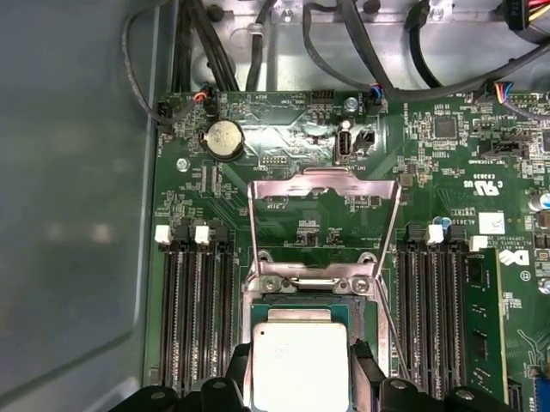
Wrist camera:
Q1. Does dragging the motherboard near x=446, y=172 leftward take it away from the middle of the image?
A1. No

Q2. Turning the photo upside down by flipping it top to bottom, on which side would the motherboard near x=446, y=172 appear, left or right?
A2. Right

